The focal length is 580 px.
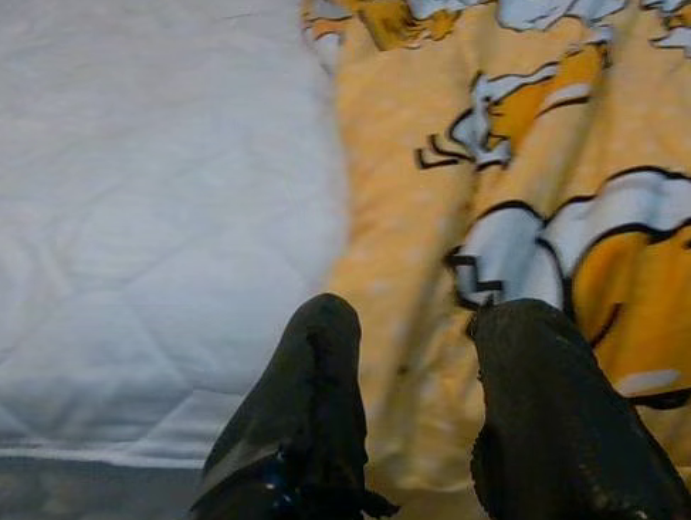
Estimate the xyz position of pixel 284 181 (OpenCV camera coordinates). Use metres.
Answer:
(-0.049, -0.065, 0.480)

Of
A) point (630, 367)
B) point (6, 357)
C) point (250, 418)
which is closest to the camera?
point (250, 418)

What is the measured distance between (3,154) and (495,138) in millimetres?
481

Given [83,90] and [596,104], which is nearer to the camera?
[596,104]

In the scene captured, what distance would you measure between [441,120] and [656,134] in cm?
15.3

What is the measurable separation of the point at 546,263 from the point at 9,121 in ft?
1.946

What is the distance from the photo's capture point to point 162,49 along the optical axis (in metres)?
0.751

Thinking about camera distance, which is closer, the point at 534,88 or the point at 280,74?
the point at 534,88

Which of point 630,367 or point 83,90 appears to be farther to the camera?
point 83,90

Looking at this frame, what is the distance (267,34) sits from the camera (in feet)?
2.394

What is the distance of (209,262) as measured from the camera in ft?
1.400

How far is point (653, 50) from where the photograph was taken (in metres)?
0.514

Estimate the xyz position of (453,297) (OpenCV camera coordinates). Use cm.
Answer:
(6.3, 2.2, 32.6)

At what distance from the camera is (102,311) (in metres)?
0.417

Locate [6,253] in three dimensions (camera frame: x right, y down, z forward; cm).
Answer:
(-26.7, -0.5, 46.5)

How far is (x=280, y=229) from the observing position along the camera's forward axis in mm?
438

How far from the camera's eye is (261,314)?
402mm

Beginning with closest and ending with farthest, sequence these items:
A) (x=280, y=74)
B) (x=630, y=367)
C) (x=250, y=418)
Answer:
(x=250, y=418)
(x=630, y=367)
(x=280, y=74)

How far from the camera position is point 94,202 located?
0.496m

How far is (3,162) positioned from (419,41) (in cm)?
42.2

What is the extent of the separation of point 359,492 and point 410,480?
28.2cm

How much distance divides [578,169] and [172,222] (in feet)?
1.012

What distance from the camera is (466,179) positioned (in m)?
0.373
